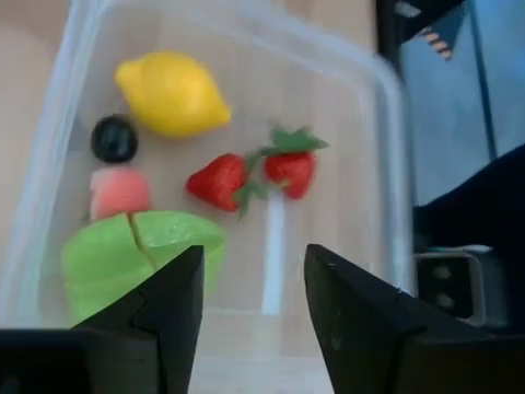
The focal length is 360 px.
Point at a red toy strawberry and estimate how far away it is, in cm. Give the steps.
Location: (291, 162)
Endpoints: (272, 146), (314, 172)
Apparent size = √((314 - 272)² + (172 - 146)²) = 49 px
True size ≈ 3.1 cm
Distance = focal length × true size / apparent size = 360 × 3.1 / 49 = 22.8 cm
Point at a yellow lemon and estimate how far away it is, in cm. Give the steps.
Location: (167, 85)
Endpoints: (151, 53), (193, 134)
Apparent size = √((193 - 151)² + (134 - 53)²) = 91 px
True size ≈ 4.4 cm
Distance = focal length × true size / apparent size = 360 × 4.4 / 91 = 17.4 cm
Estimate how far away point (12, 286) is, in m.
0.16
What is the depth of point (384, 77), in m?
0.30
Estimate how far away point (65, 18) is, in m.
0.20
